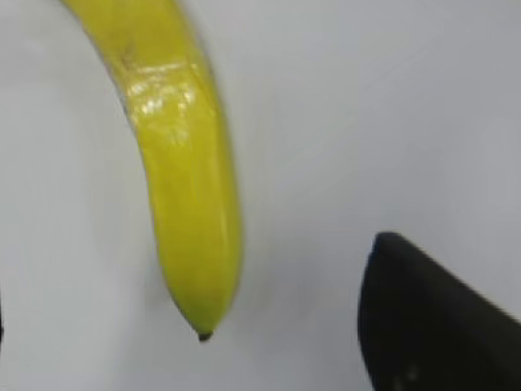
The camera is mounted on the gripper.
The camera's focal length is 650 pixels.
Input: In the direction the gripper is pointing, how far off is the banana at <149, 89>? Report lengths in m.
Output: 0.118
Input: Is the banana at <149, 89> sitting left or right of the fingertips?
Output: left
